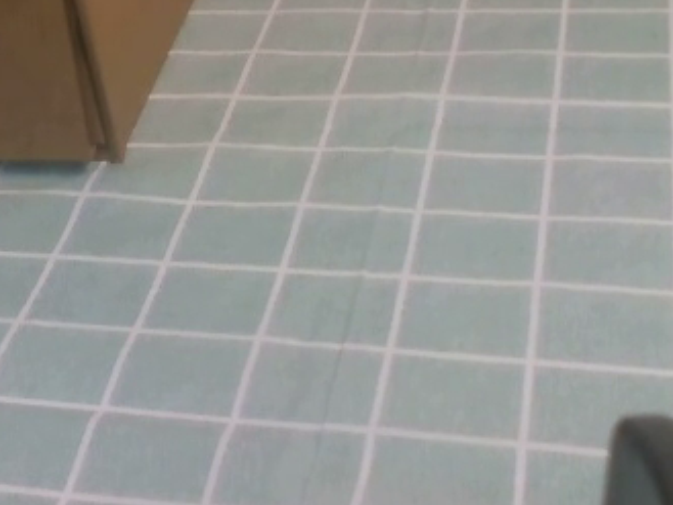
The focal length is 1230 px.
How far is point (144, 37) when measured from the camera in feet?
1.898

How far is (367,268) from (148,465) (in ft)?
0.398

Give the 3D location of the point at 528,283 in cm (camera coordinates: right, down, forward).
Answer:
(7.0, 1.1, 46.5)

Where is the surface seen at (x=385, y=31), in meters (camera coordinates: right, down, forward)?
(0.024, -0.109, 0.618)

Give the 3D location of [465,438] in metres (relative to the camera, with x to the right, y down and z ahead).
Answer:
(0.042, 0.061, 0.409)

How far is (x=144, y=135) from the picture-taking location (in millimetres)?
566

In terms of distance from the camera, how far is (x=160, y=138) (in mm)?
563

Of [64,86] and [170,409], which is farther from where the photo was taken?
[64,86]

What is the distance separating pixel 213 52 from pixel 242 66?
0.022 metres

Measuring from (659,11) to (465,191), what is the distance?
0.540 ft

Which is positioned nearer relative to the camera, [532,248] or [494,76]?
[532,248]

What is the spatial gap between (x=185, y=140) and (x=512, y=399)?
0.701 feet

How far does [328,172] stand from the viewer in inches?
20.86

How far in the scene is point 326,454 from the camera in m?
0.408

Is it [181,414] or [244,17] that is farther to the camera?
[244,17]

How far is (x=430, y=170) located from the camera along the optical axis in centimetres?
52.5

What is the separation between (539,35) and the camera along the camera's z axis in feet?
1.973

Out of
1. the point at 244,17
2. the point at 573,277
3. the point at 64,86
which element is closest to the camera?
the point at 573,277

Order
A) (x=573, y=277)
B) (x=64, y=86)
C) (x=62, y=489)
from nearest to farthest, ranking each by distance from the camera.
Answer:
(x=62, y=489), (x=573, y=277), (x=64, y=86)

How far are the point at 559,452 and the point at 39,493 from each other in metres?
0.169

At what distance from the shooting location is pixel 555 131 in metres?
0.539

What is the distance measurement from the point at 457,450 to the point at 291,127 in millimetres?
205

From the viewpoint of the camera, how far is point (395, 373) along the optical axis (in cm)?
43.4
